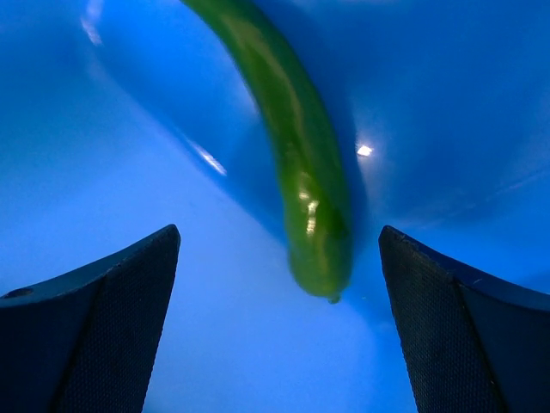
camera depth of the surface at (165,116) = 17.1 cm.
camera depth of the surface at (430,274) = 10.1 cm.
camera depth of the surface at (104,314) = 8.6 cm.
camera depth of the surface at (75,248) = 13.4 cm.
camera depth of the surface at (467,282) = 9.2 cm.
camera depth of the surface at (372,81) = 13.0 cm.
